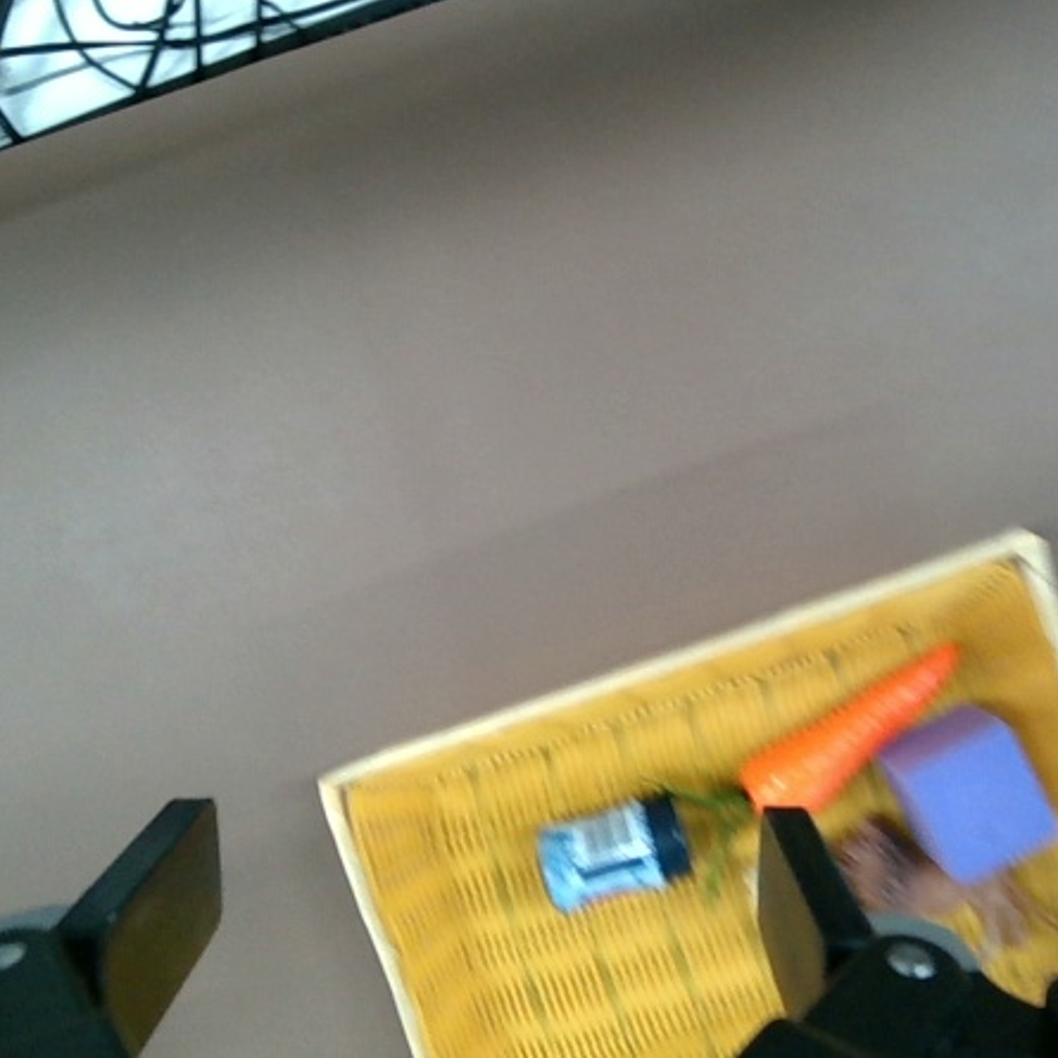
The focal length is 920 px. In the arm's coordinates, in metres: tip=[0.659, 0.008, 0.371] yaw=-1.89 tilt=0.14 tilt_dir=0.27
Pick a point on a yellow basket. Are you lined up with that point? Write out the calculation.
Yellow basket: at (657, 973)
Going straight down, the gripper lands at: (585, 597)
Gap right in the picture ≈ 0.038 m
Gap up in the picture ≈ -0.212 m
Picture right, in the arm's axes = (cos(yaw), sin(yaw)) = (cos(-1.89), sin(-1.89)) = (-0.314, -0.949)
Picture up, in the arm's axes = (-sin(yaw), cos(yaw)) = (0.949, -0.314)
Move = gap right × picture right + gap up × picture up = 0.038 × (-0.314, -0.949) + (-0.212) × (0.949, -0.314) = (-0.213, 0.031) m
Target = tip + move = (0.659, 0.008) + (-0.213, 0.031) = (0.446, 0.039) m
Distance to move = √((-0.213)² + 0.031²) = 0.215 m
Lined up (within 0.02 m)? 0.215 ≥ 0.02, so no
